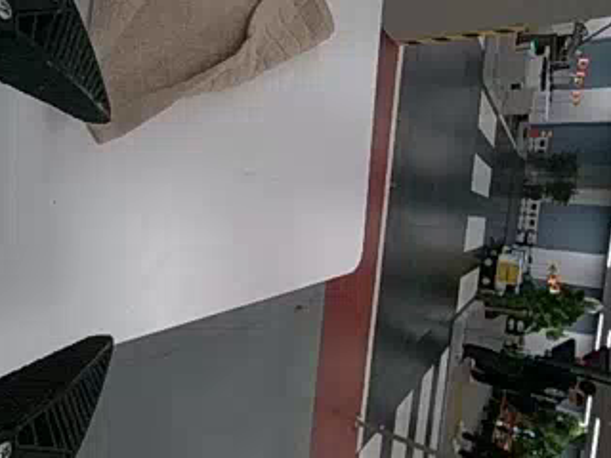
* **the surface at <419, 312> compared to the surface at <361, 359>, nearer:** the surface at <361, 359>
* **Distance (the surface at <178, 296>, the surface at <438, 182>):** 14.9 ft
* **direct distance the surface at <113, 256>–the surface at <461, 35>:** 9.8 ft
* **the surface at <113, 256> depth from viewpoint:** 1.0 ft
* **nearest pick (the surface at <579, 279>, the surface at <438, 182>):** the surface at <438, 182>
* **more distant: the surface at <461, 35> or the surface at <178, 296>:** the surface at <461, 35>
